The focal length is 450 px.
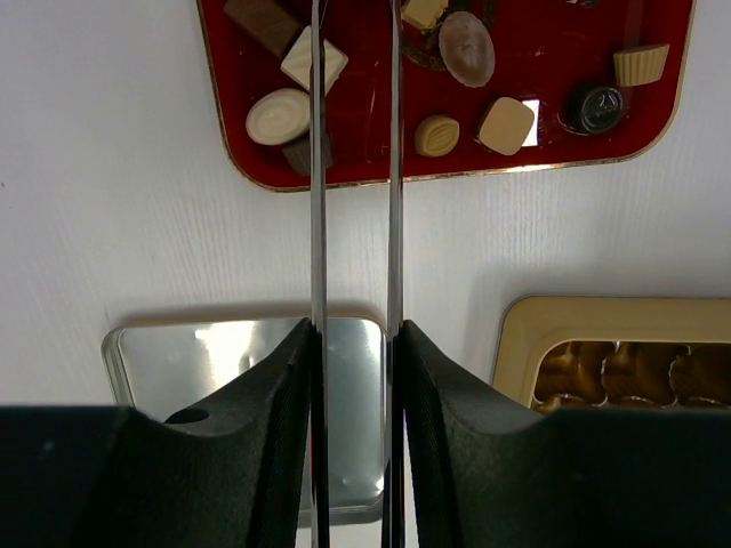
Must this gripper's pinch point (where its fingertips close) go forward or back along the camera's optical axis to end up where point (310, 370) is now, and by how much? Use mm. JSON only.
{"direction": "back", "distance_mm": 33}

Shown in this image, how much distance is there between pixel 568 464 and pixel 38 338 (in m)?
0.347

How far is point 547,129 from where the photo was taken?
251 mm

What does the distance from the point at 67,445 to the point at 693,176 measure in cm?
32.9

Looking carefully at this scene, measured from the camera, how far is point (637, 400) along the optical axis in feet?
0.889

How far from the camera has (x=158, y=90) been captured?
0.782ft

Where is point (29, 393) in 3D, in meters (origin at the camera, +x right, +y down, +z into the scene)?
(-0.233, 0.081, 0.307)

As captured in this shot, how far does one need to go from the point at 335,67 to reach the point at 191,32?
0.255 feet

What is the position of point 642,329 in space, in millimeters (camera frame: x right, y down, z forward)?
(158, 30, 254)

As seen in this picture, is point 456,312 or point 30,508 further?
point 456,312

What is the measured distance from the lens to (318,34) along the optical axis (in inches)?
8.76

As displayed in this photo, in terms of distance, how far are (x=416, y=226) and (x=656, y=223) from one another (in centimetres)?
15.1

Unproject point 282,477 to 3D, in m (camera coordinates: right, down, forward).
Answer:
(-0.014, 0.035, 0.077)

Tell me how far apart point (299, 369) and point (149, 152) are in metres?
0.203

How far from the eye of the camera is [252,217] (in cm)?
26.7

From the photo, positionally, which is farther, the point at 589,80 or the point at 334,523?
the point at 334,523

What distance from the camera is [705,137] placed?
259 millimetres

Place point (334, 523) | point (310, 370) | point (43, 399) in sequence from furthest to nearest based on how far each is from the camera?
point (334, 523), point (43, 399), point (310, 370)

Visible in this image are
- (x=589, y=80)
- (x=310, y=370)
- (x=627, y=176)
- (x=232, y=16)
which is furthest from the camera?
(x=627, y=176)

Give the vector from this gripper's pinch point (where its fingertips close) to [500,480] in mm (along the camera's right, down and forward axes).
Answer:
(18, 4, -101)

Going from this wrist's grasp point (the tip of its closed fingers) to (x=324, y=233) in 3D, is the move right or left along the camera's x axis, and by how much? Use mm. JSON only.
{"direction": "left", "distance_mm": 22}

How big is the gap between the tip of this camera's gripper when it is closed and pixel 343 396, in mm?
181

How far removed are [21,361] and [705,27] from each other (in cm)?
45.7

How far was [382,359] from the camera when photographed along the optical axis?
30.7 centimetres

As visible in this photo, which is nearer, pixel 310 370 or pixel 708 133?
pixel 310 370

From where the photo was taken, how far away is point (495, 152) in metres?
0.249

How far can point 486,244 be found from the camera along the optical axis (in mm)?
279
